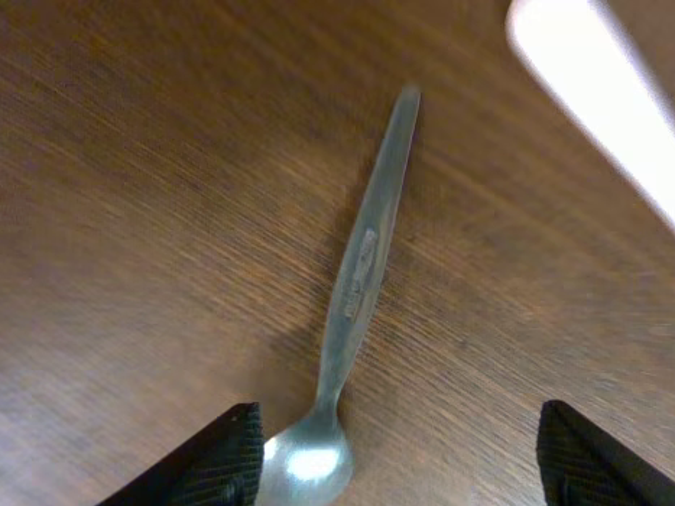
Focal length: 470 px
The gripper tips — how far from the silver metal spoon at (307, 472) (millimeters)? -> roughly 60 millimeters
